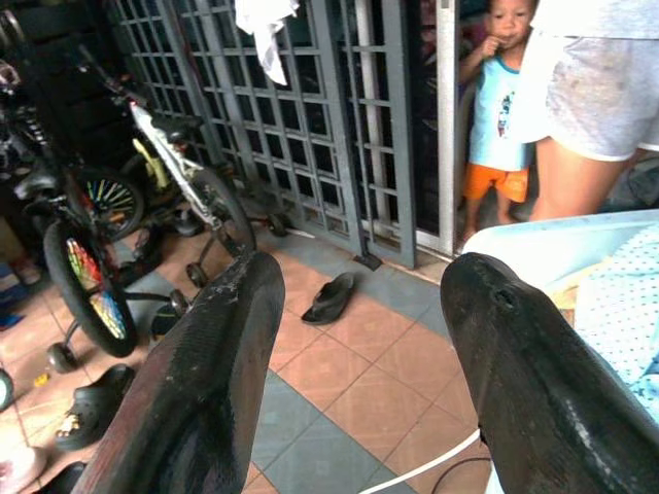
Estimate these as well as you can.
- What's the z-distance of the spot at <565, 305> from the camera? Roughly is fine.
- About 39 cm from the camera.
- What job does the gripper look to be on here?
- It may be handling laundry, since the open jaws are next to a tub with fabric in it, but nothing is gripped yet.
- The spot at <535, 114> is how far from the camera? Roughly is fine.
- It's 68 cm away.
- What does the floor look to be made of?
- It looks like square ceramic or stone tiles.
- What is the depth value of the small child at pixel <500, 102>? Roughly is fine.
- Around 112 cm.
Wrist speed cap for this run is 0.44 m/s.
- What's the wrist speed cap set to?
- 0.44 m/s
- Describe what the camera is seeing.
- Two dark gripper fingers over a tiled floor, with bikes and footwear on the left, a metal grille behind, and a child and an adult near a pale blue tub on the right.
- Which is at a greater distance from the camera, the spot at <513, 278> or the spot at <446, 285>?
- I'd go with the spot at <446, 285>.
